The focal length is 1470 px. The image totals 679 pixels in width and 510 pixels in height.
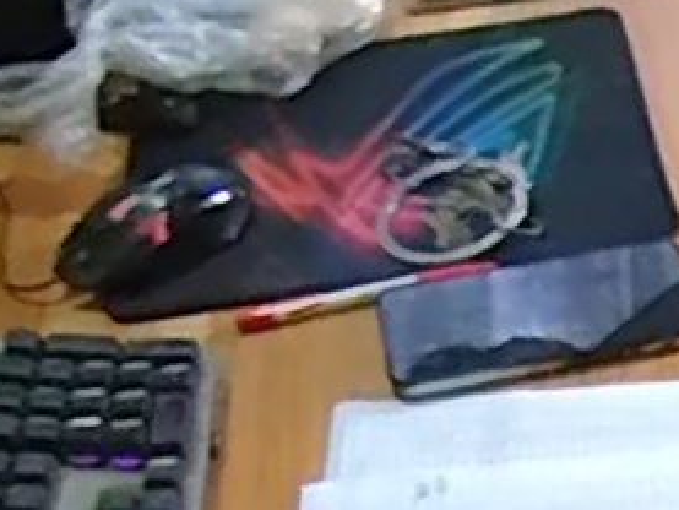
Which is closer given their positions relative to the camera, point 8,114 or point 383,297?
point 383,297

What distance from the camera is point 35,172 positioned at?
948mm

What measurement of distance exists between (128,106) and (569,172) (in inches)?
11.42

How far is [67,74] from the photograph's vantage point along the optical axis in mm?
871

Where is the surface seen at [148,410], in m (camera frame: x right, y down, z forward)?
(-0.088, 0.073, 0.694)

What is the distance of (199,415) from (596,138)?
312 millimetres

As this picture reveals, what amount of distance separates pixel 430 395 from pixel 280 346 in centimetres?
10.1

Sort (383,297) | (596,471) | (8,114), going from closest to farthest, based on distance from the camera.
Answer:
(596,471), (383,297), (8,114)

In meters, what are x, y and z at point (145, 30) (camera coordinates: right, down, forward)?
(-0.113, -0.132, 0.899)

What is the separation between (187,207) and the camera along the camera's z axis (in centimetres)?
84.4

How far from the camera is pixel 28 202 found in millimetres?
954

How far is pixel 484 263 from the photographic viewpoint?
0.78 metres

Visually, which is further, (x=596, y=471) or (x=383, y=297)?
(x=383, y=297)

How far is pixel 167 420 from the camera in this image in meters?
0.69

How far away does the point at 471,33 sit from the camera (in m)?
0.97

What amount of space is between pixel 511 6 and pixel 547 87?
105 mm

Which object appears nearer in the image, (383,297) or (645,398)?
(645,398)

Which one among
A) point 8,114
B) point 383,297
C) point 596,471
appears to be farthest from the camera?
point 8,114

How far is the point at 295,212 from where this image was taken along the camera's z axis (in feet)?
2.82

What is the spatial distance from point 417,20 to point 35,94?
267 millimetres

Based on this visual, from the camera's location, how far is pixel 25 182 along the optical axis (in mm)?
952

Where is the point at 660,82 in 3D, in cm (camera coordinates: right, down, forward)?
(19.9, -10.7, 90.2)

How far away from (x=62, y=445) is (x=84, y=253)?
0.18 meters
